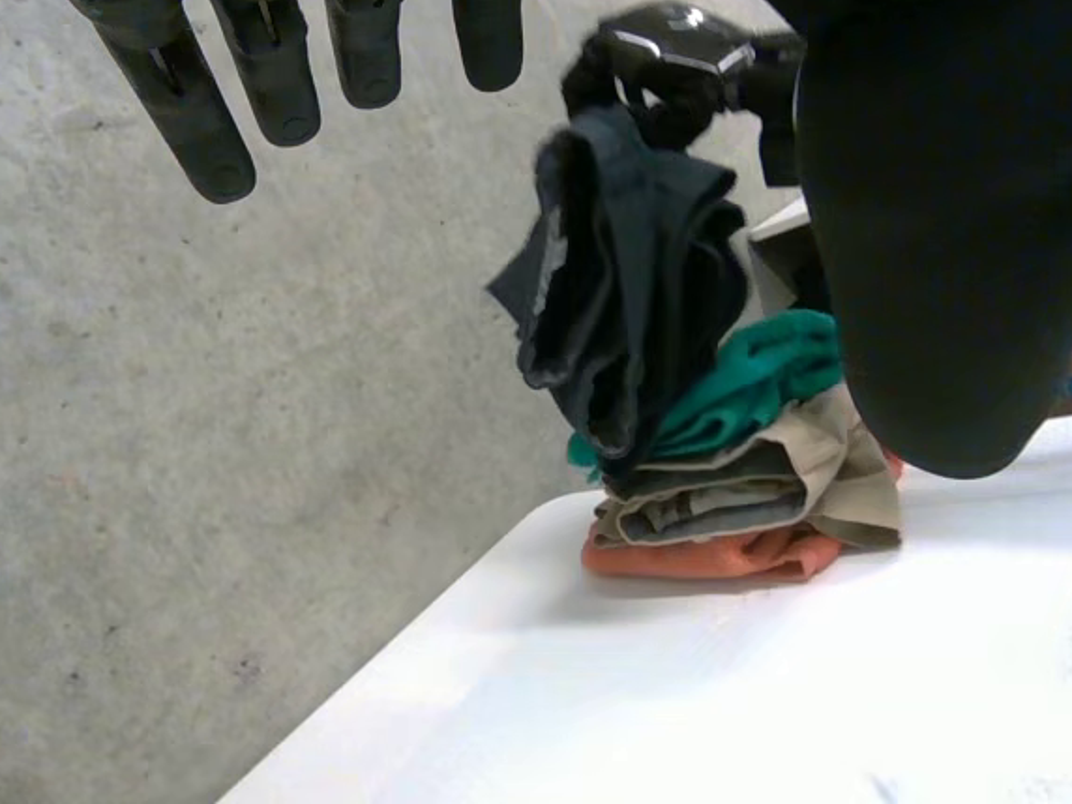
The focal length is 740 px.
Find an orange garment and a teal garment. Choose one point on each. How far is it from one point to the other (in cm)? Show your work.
Orange garment: pixel (716, 555), depth ≈ 54.7 cm
Teal garment: pixel (763, 373), depth ≈ 53.4 cm
Offset across the image ≈ 13.9 cm
Depth offset = 54.7 - 53.4 = 1.3 cm
Distance = √(offset across the image² + depth offset²) = √(13.9² + 1.3²) = 14.0 cm
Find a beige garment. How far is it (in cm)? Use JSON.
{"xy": [791, 476], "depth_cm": 51.8}
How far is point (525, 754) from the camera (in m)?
0.478
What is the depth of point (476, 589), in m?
0.785
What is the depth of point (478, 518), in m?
0.883
